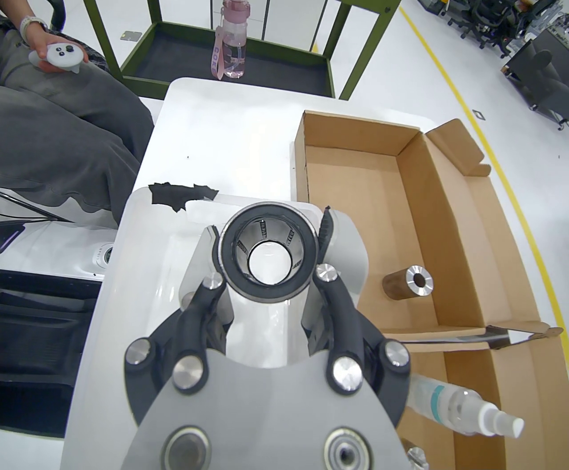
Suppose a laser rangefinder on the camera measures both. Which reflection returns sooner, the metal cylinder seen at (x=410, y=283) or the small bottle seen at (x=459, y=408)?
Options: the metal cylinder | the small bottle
the small bottle
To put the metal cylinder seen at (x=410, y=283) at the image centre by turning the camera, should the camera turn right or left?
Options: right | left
right
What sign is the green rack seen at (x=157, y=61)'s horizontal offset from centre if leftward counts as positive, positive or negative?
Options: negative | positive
positive
